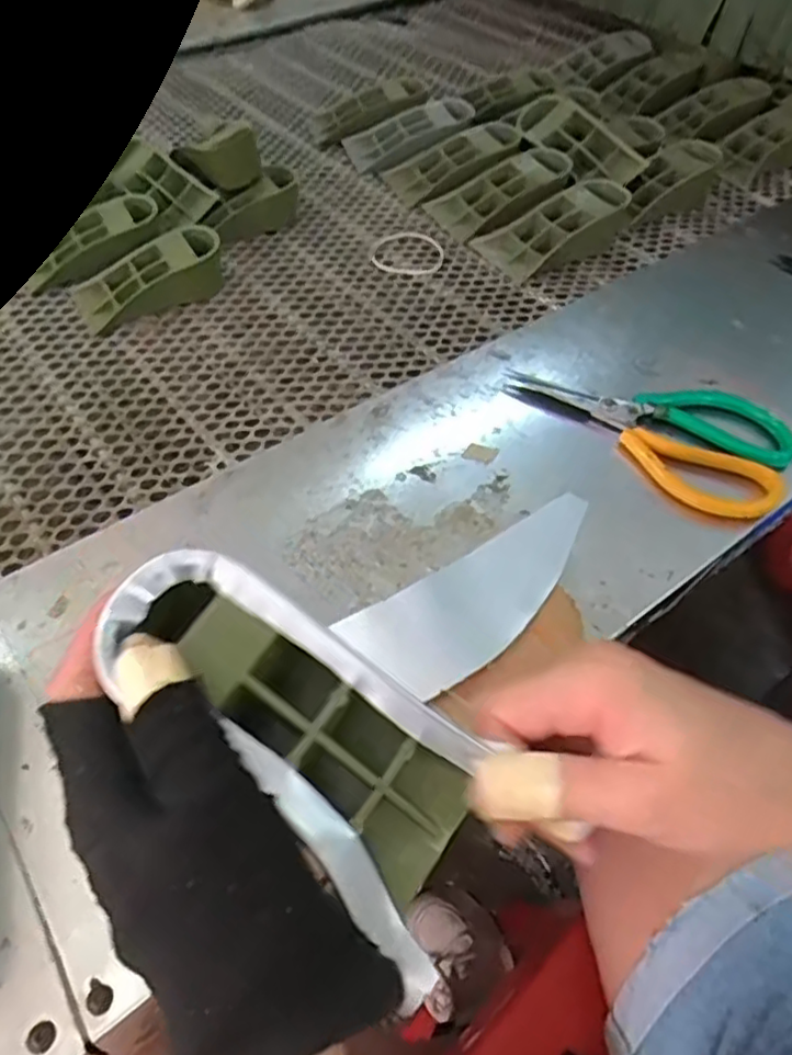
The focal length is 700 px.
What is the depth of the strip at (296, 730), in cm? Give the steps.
Edges: (100, 614), (434, 977)
True size ≈ 15.7 cm
Size in the image = √((434 − 100)² + (977 − 614)²) = 493 px
Depth = focal length × true size / size in the image = 700 × 15.7 / 493 = 22.3 cm
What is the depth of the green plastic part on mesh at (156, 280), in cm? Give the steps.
Edges: (73, 301), (220, 251)
True size ≈ 13.2 cm
Size in the image = √((220 − 73)² + (301 − 251)²) = 155 px
Depth = focal length × true size / size in the image = 700 × 13.2 / 155 = 59.6 cm
